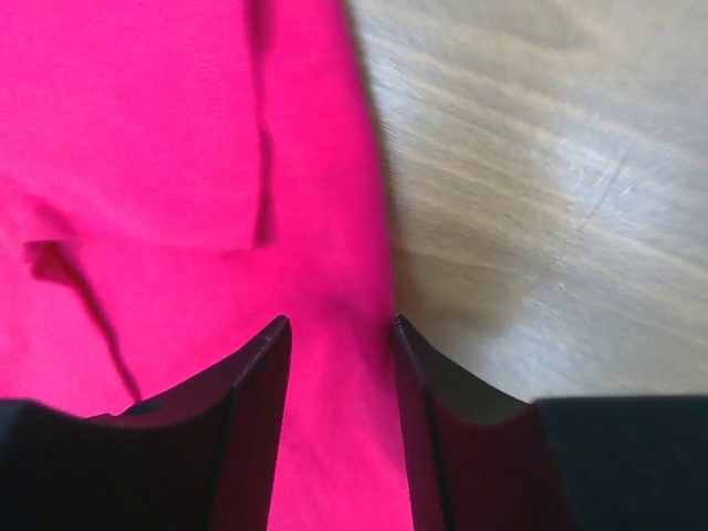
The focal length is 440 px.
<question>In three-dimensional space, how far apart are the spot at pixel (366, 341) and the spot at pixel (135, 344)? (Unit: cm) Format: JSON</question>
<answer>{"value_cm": 11.7}</answer>
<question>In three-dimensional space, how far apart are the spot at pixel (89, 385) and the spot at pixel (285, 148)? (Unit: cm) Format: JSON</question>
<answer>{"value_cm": 16.9}</answer>
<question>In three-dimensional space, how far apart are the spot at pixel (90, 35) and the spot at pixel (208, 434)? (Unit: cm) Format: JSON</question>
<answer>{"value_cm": 16.3}</answer>
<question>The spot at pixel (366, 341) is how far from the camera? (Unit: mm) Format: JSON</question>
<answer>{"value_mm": 166}</answer>
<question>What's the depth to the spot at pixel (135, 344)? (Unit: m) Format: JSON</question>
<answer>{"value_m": 0.206}</answer>
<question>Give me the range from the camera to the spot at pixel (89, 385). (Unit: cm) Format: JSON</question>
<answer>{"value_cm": 22.3}</answer>
